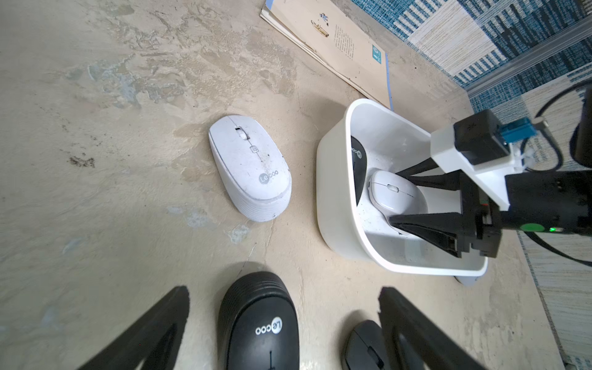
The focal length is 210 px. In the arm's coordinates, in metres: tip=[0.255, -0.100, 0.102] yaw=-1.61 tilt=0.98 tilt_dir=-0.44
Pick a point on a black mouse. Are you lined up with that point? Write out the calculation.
Black mouse: pixel (257, 321)
Spot straight below the gripper: (238, 288)
Gap right in the image ~ 0.011 m
Gap up in the image ~ -0.019 m
Image right, in the arm's axes = (cos(yaw), sin(yaw)) = (cos(-1.61), sin(-1.61)) = (-0.039, -0.999)
Image up, in the arm's axes = (-sin(yaw), cos(yaw)) = (0.999, -0.039)
Move = gap right * image right + gap up * image up = 0.011 * (-0.039, -0.999) + (-0.019) * (0.999, -0.039) = (-0.019, -0.010) m
Target = tip + move = (0.255, -0.100) + (-0.019, -0.010) = (0.236, -0.110) m
Length of the move = sqrt((-0.019)**2 + (-0.010)**2) = 0.021 m
Lined up (within 0.02 m)? 0.021 >= 0.02, so no
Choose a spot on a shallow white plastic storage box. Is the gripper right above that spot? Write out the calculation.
Shallow white plastic storage box: pixel (356, 232)
Spot straight below the gripper: (238, 288)
Gap right in the image ~ 0.077 m
Gap up in the image ~ 0.038 m
Image right, in the arm's axes = (cos(yaw), sin(yaw)) = (cos(-1.61), sin(-1.61)) = (-0.039, -0.999)
Image up, in the arm's axes = (-sin(yaw), cos(yaw)) = (0.999, -0.039)
Move = gap right * image right + gap up * image up = 0.077 * (-0.039, -0.999) + 0.038 * (0.999, -0.039) = (0.035, -0.078) m
Target = tip + move = (0.255, -0.100) + (0.035, -0.078) = (0.290, -0.178) m
Length of the move = sqrt(0.035**2 + (-0.078)**2) = 0.085 m
Lined up (within 0.02 m)? 0.085 >= 0.02, so no
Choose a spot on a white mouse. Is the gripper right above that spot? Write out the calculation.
White mouse: pixel (395, 195)
Spot straight below the gripper: (238, 288)
Gap right in the image ~ 0.198 m
Gap up in the image ~ 0.098 m
Image right, in the arm's axes = (cos(yaw), sin(yaw)) = (cos(-1.61), sin(-1.61)) = (-0.039, -0.999)
Image up, in the arm's axes = (-sin(yaw), cos(yaw)) = (0.999, -0.039)
Move = gap right * image right + gap up * image up = 0.198 * (-0.039, -0.999) + 0.098 * (0.999, -0.039) = (0.090, -0.202) m
Target = tip + move = (0.255, -0.100) + (0.090, -0.202) = (0.345, -0.302) m
Length of the move = sqrt(0.090**2 + (-0.202)**2) = 0.221 m
Lined up (within 0.02 m)? 0.221 >= 0.02, so no
